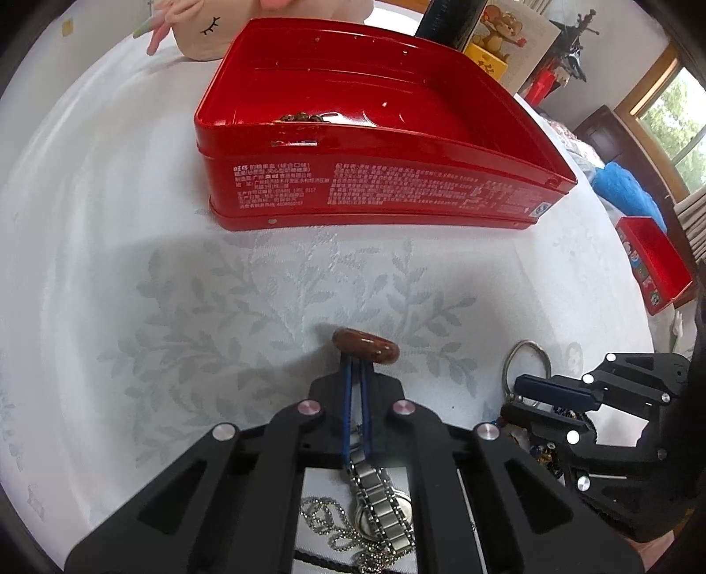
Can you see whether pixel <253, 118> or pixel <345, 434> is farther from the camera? pixel <253, 118>
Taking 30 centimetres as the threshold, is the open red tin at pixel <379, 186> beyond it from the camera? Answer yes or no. no
